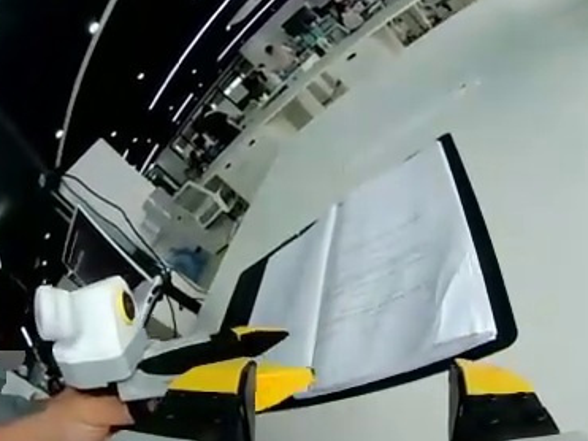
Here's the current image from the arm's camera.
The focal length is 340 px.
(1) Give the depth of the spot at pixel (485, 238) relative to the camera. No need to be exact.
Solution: 10 in
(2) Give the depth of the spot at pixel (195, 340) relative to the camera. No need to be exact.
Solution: 11 in
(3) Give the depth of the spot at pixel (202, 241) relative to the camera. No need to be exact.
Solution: 151 in
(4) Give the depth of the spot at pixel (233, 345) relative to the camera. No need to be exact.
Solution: 10 in
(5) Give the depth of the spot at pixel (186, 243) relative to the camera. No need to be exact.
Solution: 154 in
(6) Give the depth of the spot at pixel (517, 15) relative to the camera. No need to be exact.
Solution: 19 in
